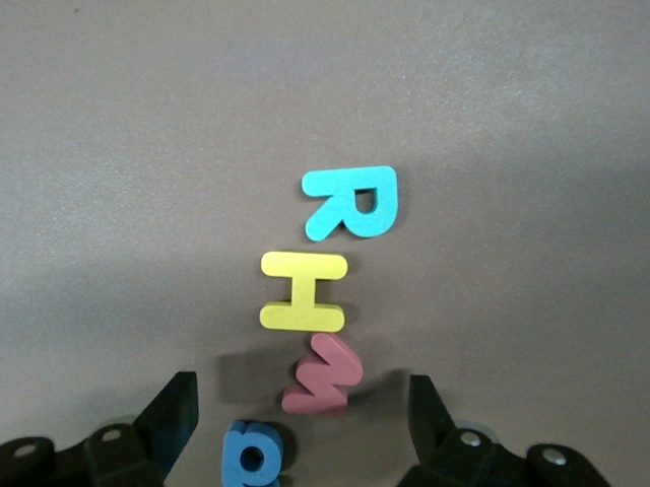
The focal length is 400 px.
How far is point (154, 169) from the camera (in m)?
0.149
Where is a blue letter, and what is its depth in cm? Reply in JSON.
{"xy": [339, 185], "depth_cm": 14.1}
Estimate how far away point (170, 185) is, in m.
0.149
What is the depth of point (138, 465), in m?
0.093
